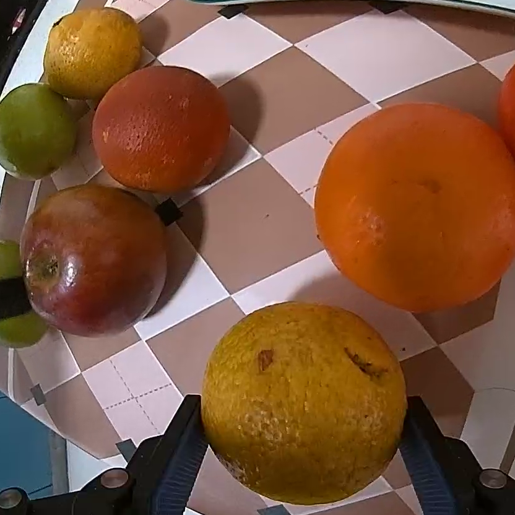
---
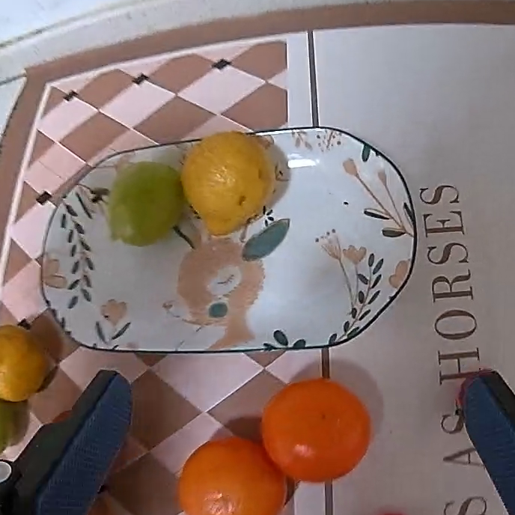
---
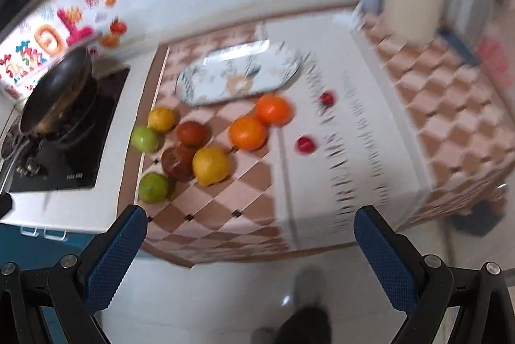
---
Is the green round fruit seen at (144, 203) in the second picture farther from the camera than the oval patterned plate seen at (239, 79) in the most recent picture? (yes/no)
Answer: no
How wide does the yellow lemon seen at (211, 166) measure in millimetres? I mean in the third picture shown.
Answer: 61
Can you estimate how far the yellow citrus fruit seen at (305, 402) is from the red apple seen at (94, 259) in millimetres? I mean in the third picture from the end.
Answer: 88
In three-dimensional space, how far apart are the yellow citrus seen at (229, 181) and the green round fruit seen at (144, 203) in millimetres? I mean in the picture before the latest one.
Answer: 61
